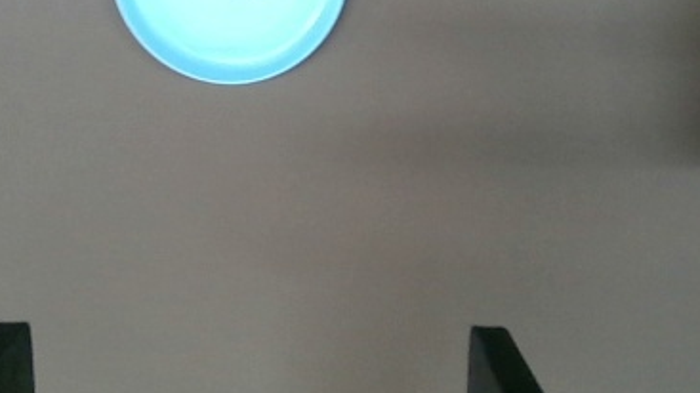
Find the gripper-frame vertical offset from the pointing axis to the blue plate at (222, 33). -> Up: 2.7 in.
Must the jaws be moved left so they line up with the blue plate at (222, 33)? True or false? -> True.
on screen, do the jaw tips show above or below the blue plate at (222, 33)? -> Below.
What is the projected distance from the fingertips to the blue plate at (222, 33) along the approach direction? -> 17.4 in.
